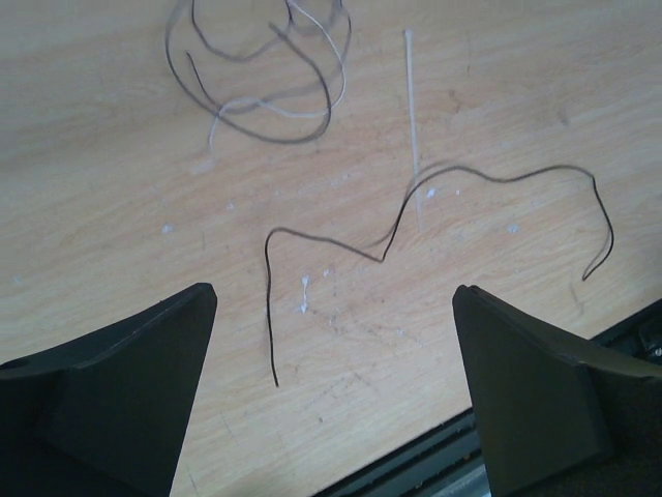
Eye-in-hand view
[INFO] farther one between the spot at pixel [321, 477] and the spot at pixel [120, 359]: the spot at pixel [321, 477]
[INFO] the spot at pixel [110, 264] range from camera: 0.397 m
[INFO] the spot at pixel [470, 254] distance from lens: 0.484 m
[INFO] the spot at pixel [175, 234] vs the spot at pixel [438, 167] farther: the spot at pixel [438, 167]
[INFO] the spot at pixel [341, 399] depth: 0.435 m
[INFO] the spot at pixel [120, 359] ↔ the spot at pixel [321, 477] distance: 0.402 m
